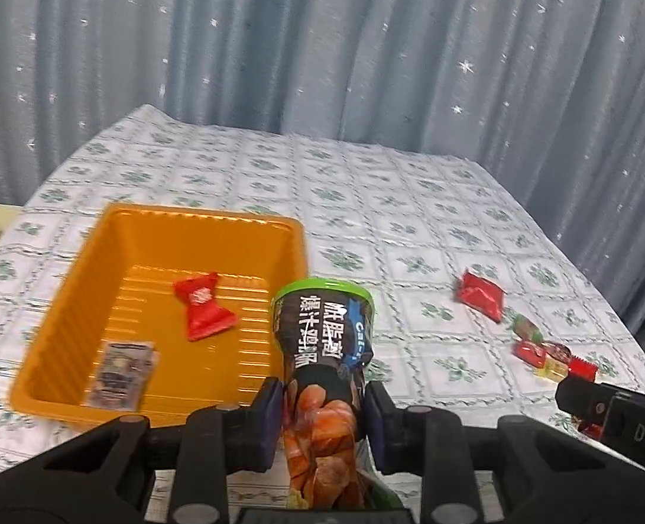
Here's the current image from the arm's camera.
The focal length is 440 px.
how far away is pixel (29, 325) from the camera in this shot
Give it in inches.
14.2 inches
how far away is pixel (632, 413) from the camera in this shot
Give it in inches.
5.2 inches
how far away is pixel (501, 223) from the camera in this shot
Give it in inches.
28.4 inches
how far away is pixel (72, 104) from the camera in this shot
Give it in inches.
33.1 inches
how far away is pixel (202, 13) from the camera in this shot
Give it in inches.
31.1 inches
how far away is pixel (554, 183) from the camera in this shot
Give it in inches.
42.5 inches
